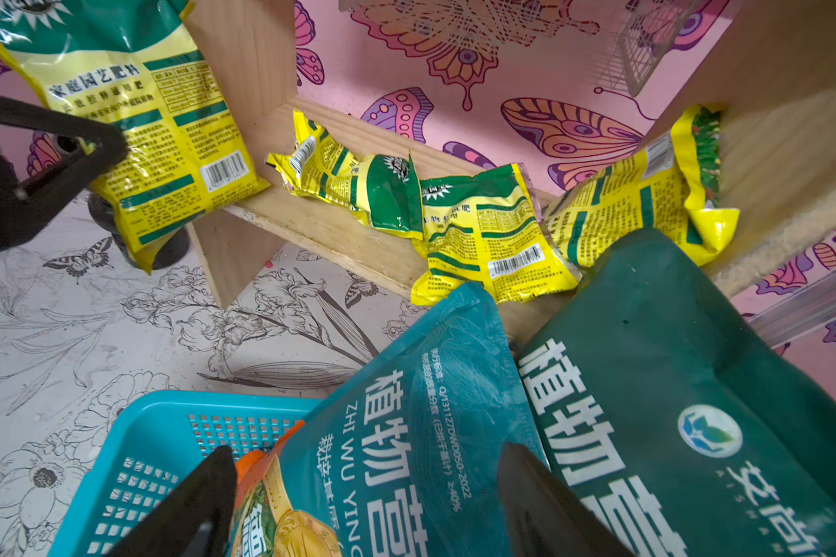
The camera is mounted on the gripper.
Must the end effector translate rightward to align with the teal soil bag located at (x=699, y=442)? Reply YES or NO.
YES.

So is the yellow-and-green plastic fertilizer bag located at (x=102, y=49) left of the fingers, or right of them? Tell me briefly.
From what I can see, left.

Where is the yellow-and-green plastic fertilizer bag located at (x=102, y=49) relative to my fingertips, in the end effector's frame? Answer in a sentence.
The gripper should go 153 mm to the left, 111 mm up and 155 mm forward.

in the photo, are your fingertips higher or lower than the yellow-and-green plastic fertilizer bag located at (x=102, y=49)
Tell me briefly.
The fingertips are lower in the photo.

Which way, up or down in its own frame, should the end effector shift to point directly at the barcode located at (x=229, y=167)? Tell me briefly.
Go up.

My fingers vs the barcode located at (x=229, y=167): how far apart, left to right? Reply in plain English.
Roughly 109 mm to the left for the barcode located at (x=229, y=167).

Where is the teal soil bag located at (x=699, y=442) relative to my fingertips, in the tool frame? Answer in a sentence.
You'd move 139 mm to the right, 35 mm down and 35 mm forward.

